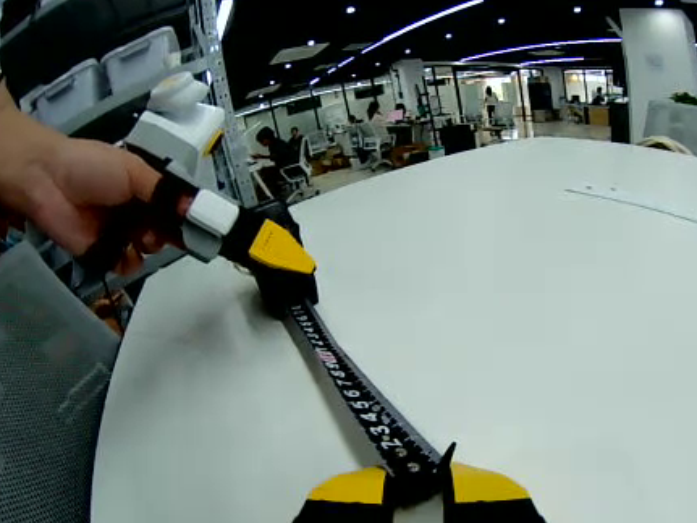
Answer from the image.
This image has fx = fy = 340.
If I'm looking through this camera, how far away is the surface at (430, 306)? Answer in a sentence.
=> Relative to the camera, the surface at (430, 306) sits at a depth of 22.5 cm.
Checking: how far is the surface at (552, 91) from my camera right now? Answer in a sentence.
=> The surface at (552, 91) appears at a camera distance of 491.4 cm.
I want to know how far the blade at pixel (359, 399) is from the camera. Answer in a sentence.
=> Measured from the camera, the blade at pixel (359, 399) is 14.8 cm away.
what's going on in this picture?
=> a black tape measure is stretched out over a white table between a gripper with yellow-and-black tips and another held by someone's hand, with an office behind.
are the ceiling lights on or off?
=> they're on.
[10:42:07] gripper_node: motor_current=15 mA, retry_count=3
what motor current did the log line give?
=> 15 mA
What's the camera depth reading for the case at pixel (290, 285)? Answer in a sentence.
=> The camera sees the case at pixel (290, 285) at a depth of 26.2 cm.
